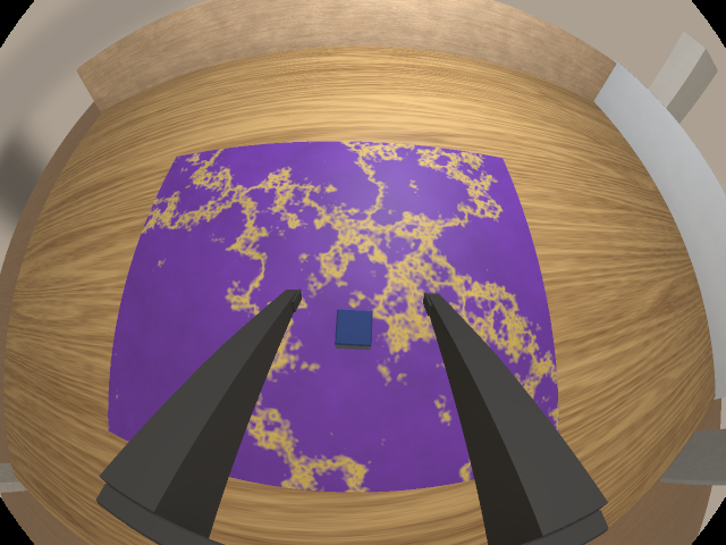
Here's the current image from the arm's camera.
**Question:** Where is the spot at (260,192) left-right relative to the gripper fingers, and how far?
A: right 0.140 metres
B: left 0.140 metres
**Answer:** B

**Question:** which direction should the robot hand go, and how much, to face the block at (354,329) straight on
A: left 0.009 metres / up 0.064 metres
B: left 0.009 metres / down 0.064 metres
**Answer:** B

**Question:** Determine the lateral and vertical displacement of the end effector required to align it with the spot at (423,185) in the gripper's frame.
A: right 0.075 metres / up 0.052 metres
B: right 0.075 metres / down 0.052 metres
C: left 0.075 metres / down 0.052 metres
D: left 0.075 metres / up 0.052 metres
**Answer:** A

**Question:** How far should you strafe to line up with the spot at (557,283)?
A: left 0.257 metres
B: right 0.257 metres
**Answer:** B

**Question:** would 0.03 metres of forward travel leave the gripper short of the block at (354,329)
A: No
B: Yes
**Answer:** B

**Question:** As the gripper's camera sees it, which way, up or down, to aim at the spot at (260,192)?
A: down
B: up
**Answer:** B

